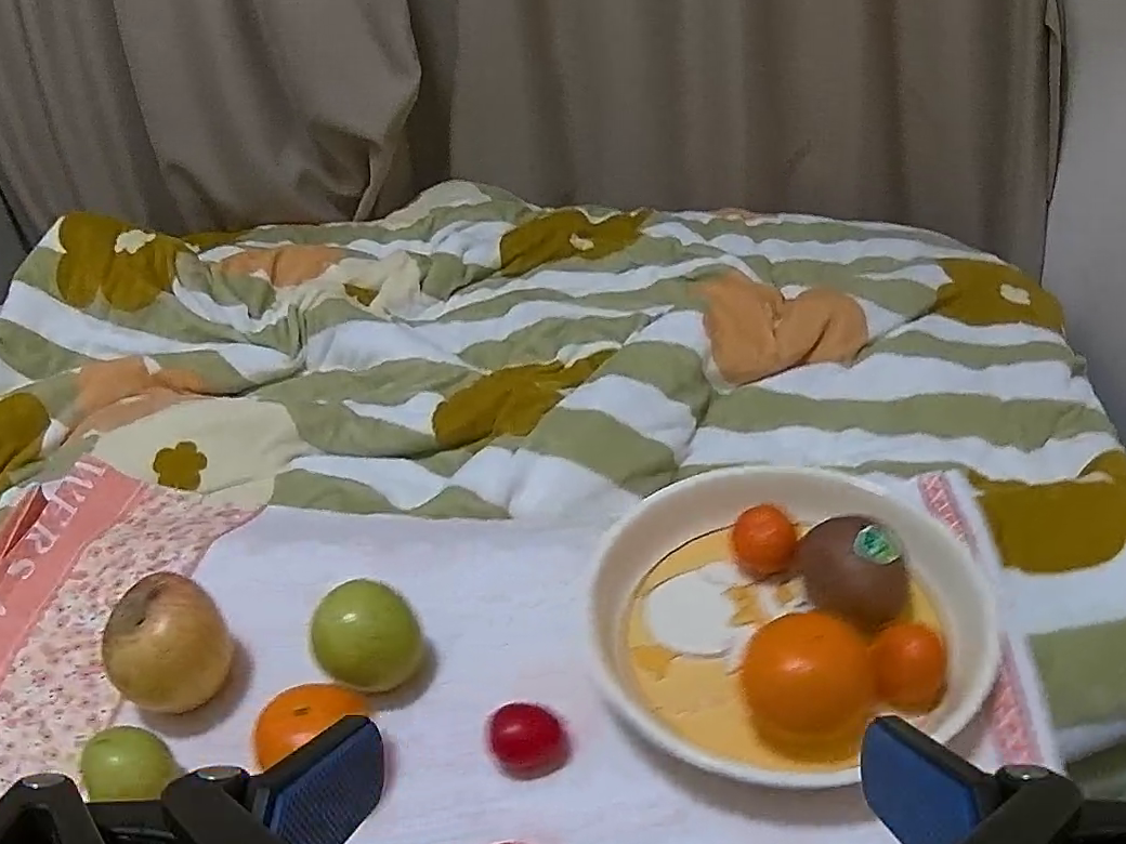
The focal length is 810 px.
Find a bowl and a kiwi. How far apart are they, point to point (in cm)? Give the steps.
Bowl: pixel (617, 562), depth ≈ 40.7 cm
Kiwi: pixel (853, 570), depth ≈ 37.2 cm
Gap across the image ≈ 11.1 cm
Depth gap = 40.7 − 37.2 = 3.5 cm
Distance = √(gap across the image² + depth gap²) = √(11.1² + 3.5²) = 11.6 cm
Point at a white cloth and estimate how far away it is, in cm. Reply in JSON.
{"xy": [712, 843], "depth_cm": 31.8}
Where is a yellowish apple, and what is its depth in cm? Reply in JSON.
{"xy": [167, 641], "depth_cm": 34.4}
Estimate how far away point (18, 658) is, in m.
0.405
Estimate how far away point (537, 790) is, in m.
0.342
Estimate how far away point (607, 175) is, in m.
1.405
